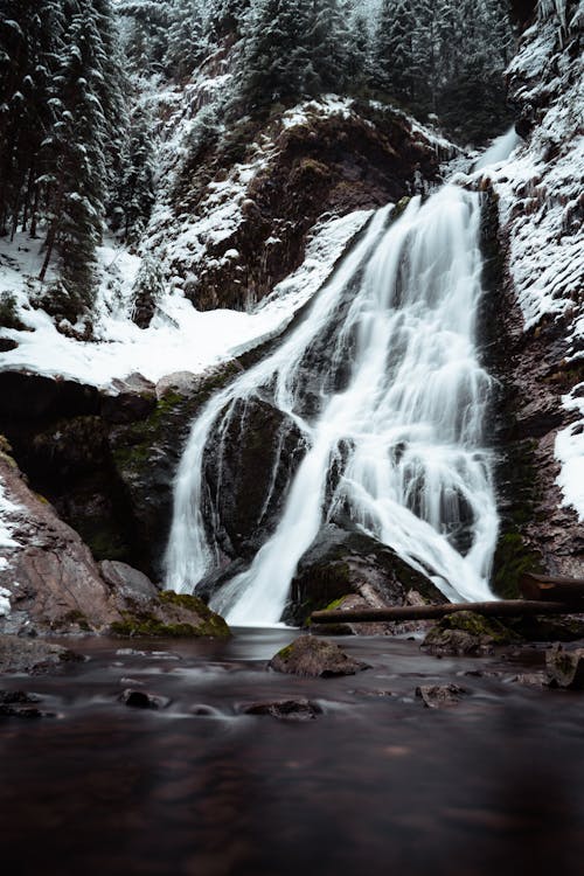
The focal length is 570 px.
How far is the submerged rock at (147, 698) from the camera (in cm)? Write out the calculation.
Edge pixels: (120, 697), (170, 702)
True span ~ 28.9 cm
Span in pixels = sqrt((170 - 120)**2 + (702 - 697)**2) = 50 px
Distance = focal length * true span / span in pixels = 570 * 28.9 / 50 = 329.5 cm
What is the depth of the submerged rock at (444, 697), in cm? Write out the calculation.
Edge pixels: (415, 695), (466, 692)
True span ~ 31.9 cm
Span in pixels = sqrt((466 - 415)**2 + (695 - 692)**2) = 51 px
Distance = focal length * true span / span in pixels = 570 * 31.9 / 51 = 356.5 cm
